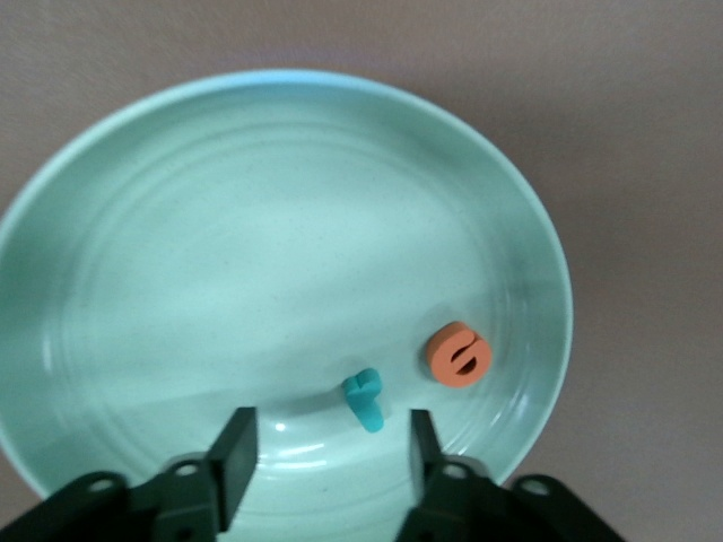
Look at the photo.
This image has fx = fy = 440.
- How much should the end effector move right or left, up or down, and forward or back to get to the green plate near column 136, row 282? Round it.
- 7cm left / 6cm up / 1cm back
